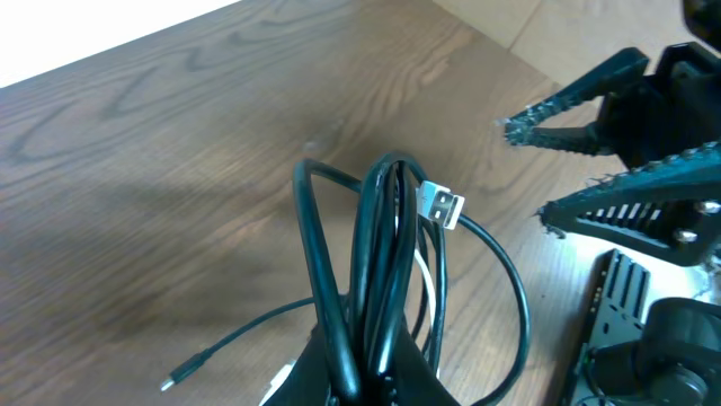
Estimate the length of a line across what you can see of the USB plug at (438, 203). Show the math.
Physical span ≈ 1.4 cm
Opposite edges: (429, 220), (447, 189)
Span in pixels = √((447 − 429)² + (220 − 189)²) = 36 px
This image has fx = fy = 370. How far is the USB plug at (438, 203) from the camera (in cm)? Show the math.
Distance from the camera = focal length × physical span / span in pixels = 370 × 1.4 / 36 = 14.4 cm
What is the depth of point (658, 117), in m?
0.203
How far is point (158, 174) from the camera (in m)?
0.432
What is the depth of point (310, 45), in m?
0.633
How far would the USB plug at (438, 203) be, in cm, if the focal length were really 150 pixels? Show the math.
Distance from the camera = focal length × physical span / span in pixels = 150 × 1.4 / 36 = 5.8 cm
